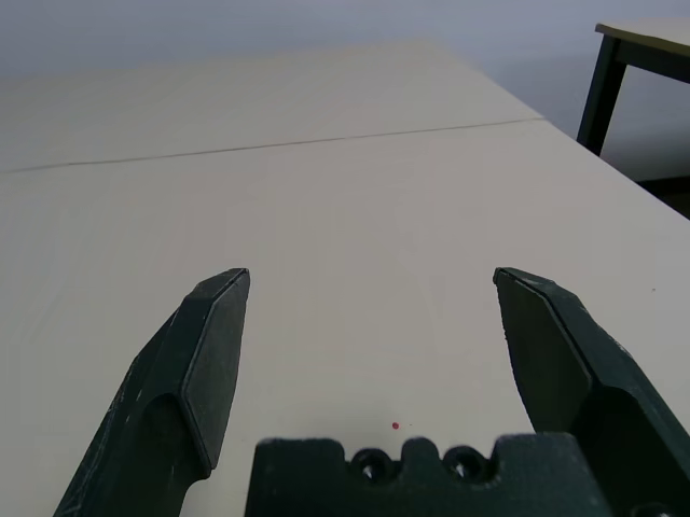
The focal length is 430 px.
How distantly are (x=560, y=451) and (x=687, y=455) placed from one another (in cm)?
2.3

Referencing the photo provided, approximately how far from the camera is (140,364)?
0.080 m

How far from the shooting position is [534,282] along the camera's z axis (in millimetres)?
105

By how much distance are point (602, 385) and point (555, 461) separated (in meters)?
0.024

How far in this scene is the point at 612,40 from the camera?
0.912 m

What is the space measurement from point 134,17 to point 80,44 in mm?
124

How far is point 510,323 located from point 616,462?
0.043 meters

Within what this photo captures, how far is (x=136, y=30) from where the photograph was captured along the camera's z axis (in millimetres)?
842

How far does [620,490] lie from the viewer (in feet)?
0.244

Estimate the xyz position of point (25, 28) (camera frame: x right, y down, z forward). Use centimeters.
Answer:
(-61.0, -44.8, 82.0)

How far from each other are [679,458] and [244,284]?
97 millimetres

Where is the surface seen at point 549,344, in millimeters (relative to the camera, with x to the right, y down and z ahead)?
(47, 19, 93)

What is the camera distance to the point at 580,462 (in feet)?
0.192

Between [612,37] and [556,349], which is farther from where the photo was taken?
[612,37]

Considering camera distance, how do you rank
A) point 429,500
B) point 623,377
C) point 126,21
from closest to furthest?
point 429,500, point 623,377, point 126,21

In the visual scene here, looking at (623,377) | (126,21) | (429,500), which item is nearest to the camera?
(429,500)

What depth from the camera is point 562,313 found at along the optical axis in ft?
0.302

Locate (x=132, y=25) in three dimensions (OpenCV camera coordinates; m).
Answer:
(-0.411, -0.465, 0.836)

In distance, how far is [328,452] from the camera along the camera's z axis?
6.2cm

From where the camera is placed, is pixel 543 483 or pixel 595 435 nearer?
pixel 543 483

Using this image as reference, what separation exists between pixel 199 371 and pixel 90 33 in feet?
3.277

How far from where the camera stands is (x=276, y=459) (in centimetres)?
6.1

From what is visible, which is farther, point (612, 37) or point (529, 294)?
point (612, 37)
